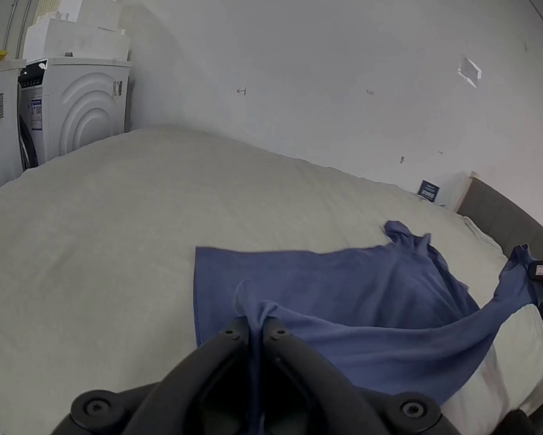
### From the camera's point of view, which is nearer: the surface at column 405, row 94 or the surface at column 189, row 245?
The surface at column 189, row 245

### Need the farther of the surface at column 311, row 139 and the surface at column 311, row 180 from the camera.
The surface at column 311, row 139

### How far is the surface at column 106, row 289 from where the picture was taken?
213 millimeters

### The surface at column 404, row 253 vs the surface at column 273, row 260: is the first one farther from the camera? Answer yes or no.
Yes

